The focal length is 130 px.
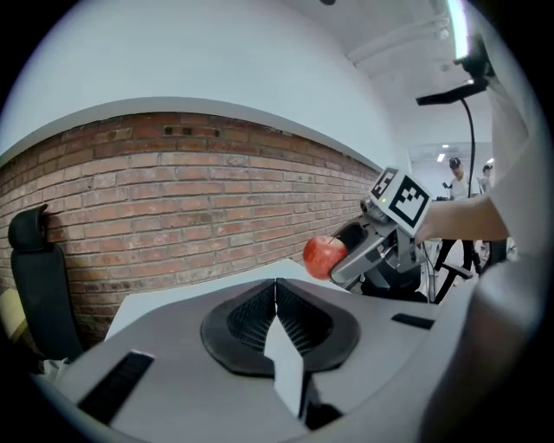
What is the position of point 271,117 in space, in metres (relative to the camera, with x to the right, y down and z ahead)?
(-0.016, -0.426, 0.462)

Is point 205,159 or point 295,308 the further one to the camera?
point 205,159

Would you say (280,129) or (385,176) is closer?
(385,176)

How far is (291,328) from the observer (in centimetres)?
8.4

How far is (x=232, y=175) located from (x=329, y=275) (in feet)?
1.694

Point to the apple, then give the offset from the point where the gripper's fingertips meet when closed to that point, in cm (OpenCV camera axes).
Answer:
(323, 256), offset (6.4, 0.3, 7.6)

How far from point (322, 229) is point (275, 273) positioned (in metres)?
0.484

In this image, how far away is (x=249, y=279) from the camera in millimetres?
541

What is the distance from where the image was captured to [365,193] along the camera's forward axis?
1.283 metres

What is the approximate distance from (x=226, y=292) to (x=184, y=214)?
48.3cm

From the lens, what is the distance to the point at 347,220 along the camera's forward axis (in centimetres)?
108.9

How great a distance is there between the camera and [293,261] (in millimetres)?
706

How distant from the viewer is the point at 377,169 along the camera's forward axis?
1.297 meters

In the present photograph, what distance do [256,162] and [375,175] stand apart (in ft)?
5.559

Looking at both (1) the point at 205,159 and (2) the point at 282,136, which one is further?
(2) the point at 282,136

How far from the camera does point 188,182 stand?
0.440m

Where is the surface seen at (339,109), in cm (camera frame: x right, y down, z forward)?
(44.4, -75.9, 68.7)

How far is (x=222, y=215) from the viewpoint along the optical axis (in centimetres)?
52.9
